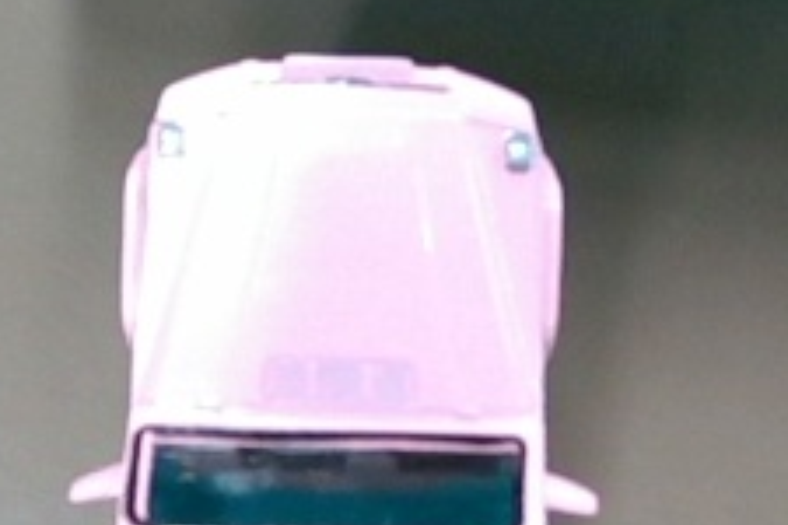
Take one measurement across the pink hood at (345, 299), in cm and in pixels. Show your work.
Physical size ≈ 5.1 cm
Endpoints: (120, 299), (558, 299)
Apparent size = 558 - 120 = 438 px
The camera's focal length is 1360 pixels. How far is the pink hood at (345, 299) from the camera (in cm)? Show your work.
Depth = focal length · physical size / apparent size = 1360 · 5.1 / 438 = 15.8 cm
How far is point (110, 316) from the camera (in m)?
0.268
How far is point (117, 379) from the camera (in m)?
0.269
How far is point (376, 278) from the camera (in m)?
0.151
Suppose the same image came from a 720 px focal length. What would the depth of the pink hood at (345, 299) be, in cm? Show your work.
Depth = focal length · physical size / apparent size = 720 · 5.1 / 438 = 8.4 cm
